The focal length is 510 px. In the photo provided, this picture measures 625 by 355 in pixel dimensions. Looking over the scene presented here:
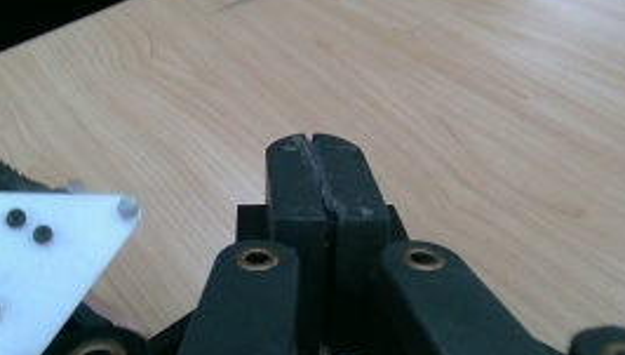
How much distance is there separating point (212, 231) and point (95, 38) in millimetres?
224

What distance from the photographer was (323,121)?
0.33 meters

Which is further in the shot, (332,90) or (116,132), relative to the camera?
(332,90)

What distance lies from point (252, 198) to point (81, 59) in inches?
7.84

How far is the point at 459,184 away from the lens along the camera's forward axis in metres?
0.30

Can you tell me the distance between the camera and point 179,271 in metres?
0.26

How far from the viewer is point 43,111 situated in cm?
34.2

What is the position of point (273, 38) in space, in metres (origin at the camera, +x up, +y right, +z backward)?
(0.108, -0.031, -0.392)

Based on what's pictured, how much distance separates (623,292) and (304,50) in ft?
0.81

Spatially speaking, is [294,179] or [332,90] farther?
[332,90]

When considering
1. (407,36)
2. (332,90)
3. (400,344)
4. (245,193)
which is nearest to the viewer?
(400,344)

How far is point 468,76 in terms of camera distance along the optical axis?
35.7 cm

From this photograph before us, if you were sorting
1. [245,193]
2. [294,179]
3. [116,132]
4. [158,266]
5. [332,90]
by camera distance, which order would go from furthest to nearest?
[332,90]
[116,132]
[245,193]
[158,266]
[294,179]

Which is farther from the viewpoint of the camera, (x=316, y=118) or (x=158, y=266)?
(x=316, y=118)

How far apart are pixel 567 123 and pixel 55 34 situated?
0.39 meters

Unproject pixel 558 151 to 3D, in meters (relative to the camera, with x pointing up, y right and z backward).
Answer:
(0.016, 0.143, -0.312)

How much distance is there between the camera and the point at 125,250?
0.883ft

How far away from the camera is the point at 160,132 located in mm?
326

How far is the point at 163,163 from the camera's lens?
30.9 centimetres

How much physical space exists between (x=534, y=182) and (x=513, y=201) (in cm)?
2.0

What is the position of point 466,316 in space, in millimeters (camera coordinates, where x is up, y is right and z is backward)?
(-17, 19, -65)

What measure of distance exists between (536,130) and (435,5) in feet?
0.48

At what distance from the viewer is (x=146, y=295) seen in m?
0.25
